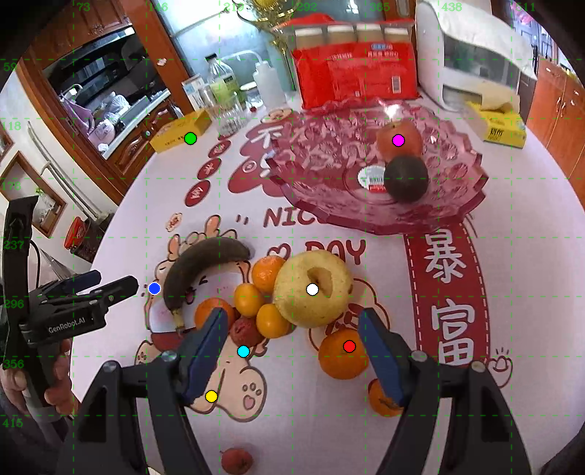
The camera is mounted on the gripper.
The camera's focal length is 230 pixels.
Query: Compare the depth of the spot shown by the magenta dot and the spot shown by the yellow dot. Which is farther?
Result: the spot shown by the magenta dot
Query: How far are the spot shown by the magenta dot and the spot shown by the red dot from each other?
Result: 9.9 inches
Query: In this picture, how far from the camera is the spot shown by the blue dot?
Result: 11.3 inches
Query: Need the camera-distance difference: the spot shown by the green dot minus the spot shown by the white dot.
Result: 13.3 inches
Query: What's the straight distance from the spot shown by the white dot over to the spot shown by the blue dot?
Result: 10.0 inches
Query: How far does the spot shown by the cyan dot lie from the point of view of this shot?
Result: 8.6 inches
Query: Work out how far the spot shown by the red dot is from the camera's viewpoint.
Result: 6.6 inches
